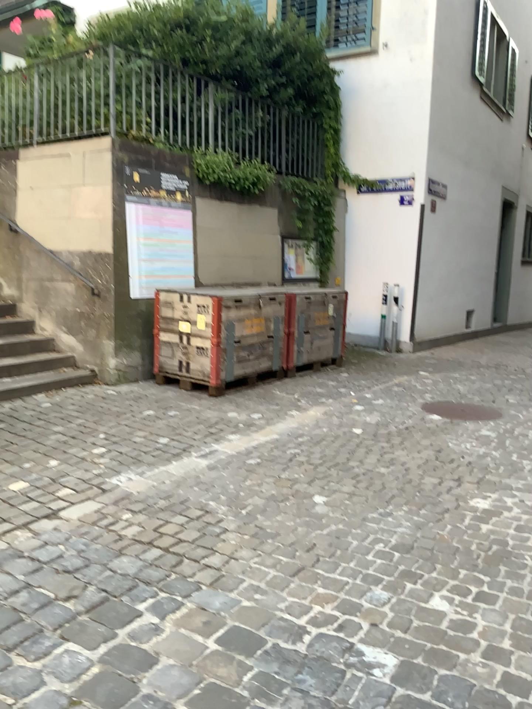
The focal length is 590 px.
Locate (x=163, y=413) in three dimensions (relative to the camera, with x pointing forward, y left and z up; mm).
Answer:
(4758, 818, -533)

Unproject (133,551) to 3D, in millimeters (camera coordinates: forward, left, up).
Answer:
(2553, 571, -886)

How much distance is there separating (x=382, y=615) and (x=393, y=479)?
54.6 inches

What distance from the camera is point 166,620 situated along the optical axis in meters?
2.06

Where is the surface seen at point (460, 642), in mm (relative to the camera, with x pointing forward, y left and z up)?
(1923, -637, -966)

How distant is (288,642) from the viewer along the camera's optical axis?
195 cm

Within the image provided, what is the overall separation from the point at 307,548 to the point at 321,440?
1612 mm

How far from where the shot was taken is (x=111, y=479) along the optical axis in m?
3.37

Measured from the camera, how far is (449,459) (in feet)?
12.3

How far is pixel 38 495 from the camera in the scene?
10.2ft

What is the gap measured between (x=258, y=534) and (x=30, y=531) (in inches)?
41.4

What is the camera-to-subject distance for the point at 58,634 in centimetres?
199

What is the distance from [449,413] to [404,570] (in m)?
2.69

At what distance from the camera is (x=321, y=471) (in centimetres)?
356

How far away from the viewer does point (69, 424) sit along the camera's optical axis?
4.29 metres

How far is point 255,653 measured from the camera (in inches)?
74.5

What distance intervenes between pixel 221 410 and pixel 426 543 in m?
2.60
